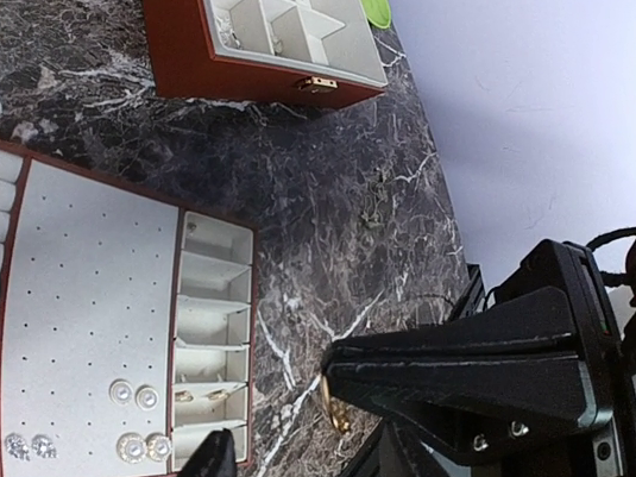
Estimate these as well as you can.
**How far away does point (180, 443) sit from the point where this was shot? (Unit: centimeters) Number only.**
19.4

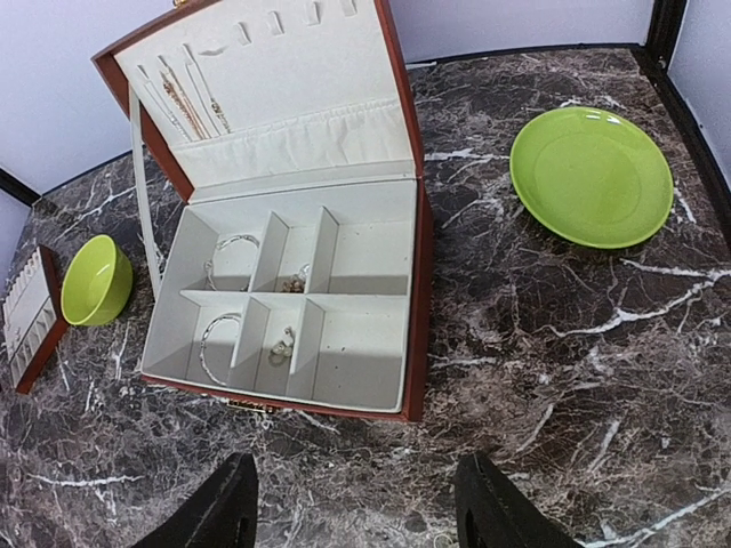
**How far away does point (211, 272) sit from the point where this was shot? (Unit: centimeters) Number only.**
38.1

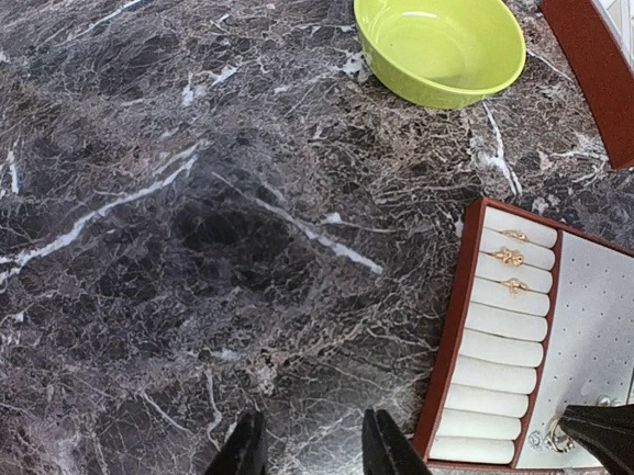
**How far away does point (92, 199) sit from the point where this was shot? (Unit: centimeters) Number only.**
21.5

